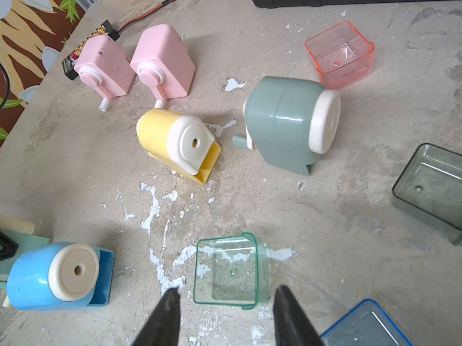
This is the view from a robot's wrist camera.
gripper lateral delta to the yellow pencil sharpener: Left 46 mm.
remaining stroke from the jaw tips to the yellow pencil sharpener: 155 mm.
